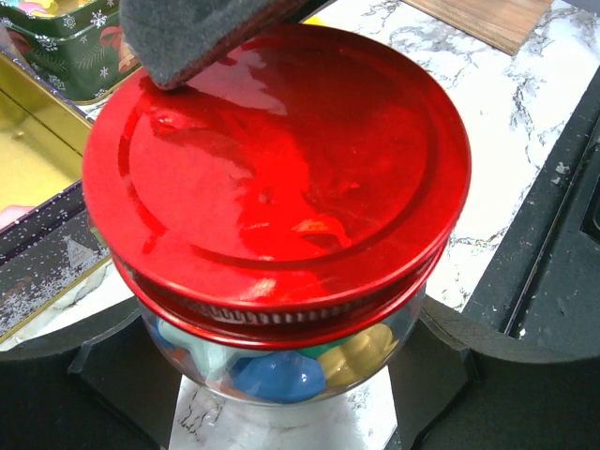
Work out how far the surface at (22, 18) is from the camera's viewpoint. 19.4 cm.
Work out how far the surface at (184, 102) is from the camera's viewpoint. 6.2 cm.
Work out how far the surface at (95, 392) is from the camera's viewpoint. 7.4 cm.
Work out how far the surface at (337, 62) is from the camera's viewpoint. 7.1 cm.
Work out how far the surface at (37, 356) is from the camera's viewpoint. 6.1 cm.
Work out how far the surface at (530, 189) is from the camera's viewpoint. 28.1 cm.
